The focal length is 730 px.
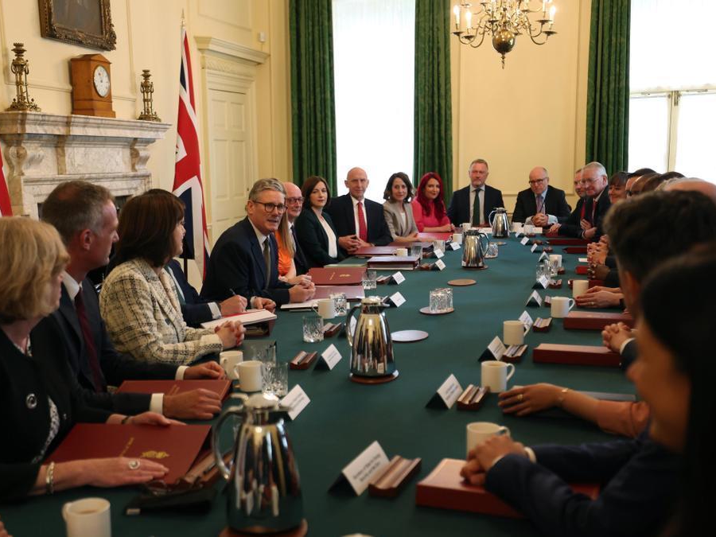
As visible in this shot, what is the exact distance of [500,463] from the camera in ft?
4.67

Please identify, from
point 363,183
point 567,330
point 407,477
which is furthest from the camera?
point 363,183

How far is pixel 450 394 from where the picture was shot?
2059 millimetres

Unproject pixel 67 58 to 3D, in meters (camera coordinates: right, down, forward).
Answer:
(-2.27, -1.64, 5.59)

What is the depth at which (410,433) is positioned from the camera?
1.84m

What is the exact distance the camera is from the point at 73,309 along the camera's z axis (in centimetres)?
223

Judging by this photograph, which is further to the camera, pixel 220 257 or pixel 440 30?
pixel 440 30

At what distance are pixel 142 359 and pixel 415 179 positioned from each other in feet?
21.1

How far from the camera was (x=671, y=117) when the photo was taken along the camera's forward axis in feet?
26.8

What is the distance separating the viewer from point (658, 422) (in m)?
0.81

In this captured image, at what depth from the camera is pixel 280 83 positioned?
9.02m

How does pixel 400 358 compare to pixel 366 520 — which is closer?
pixel 366 520

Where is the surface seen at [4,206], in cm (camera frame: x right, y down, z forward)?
(-224, -39, 451)

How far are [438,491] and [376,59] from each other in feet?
26.1

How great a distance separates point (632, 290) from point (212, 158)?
22.8ft

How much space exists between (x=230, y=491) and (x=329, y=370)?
3.65 feet

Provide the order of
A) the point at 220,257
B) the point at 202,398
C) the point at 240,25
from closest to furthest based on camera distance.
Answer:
1. the point at 202,398
2. the point at 220,257
3. the point at 240,25

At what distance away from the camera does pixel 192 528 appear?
1.37 meters

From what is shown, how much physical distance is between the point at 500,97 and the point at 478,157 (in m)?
0.71

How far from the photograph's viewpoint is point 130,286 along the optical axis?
2539 mm

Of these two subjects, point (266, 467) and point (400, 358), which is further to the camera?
point (400, 358)

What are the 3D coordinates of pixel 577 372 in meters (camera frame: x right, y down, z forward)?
(0.70, 0.33, 2.37)

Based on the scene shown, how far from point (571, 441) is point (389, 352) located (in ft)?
2.23
